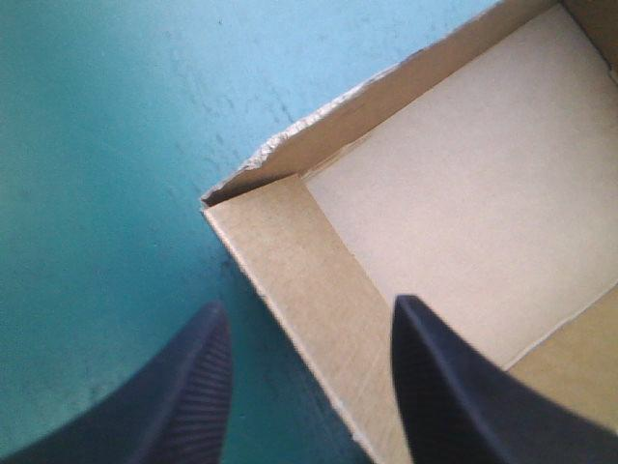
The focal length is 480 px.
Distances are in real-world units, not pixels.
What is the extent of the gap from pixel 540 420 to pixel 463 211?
259mm

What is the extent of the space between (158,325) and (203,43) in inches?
7.31

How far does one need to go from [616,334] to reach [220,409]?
0.26m

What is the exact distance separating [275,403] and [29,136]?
23.1 cm

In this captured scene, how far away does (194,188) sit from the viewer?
311mm

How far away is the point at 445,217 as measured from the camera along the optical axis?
31.4cm

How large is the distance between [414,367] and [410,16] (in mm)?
285

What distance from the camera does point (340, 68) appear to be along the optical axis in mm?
322

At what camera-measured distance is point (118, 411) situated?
72 millimetres

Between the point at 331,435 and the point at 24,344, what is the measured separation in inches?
7.80

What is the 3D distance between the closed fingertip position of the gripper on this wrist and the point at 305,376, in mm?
195

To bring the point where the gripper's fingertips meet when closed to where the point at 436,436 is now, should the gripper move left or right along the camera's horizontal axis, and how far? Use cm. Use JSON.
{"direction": "right", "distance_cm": 2.2}

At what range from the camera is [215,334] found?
102mm

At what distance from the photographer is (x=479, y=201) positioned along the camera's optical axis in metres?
0.32

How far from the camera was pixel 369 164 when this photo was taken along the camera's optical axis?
1.036ft

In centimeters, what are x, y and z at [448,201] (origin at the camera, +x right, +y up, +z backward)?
(9.4, 0.4, -31.5)

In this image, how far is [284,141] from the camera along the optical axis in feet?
0.57

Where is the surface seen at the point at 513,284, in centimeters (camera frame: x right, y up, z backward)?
(13.4, -4.9, -31.0)

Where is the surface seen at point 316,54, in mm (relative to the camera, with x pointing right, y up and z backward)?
(7, 103, -322)

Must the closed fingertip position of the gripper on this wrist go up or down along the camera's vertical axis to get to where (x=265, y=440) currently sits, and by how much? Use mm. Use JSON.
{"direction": "down", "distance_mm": 112}

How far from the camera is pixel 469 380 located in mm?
79

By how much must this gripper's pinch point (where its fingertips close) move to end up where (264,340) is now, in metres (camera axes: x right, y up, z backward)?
(-0.028, -0.052, -0.183)
